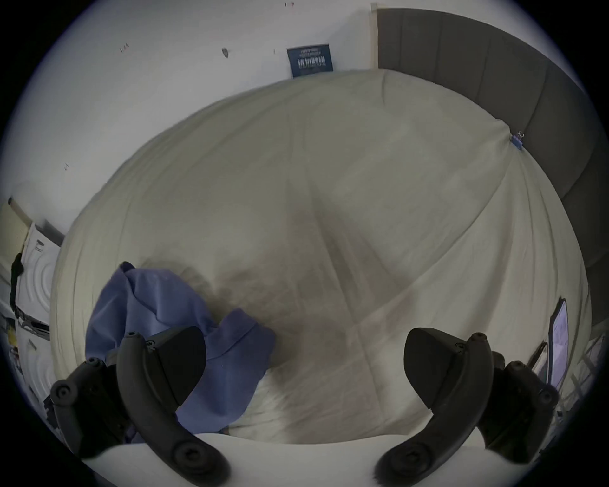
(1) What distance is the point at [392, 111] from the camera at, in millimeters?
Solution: 223 millimeters
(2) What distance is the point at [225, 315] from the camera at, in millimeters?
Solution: 131 millimeters
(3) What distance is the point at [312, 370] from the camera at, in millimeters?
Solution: 107 millimeters
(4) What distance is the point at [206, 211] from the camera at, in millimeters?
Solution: 183 millimeters
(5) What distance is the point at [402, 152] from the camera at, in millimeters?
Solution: 176 millimeters
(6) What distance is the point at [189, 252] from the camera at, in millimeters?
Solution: 163 millimeters
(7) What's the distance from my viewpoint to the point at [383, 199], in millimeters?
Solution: 153 millimeters
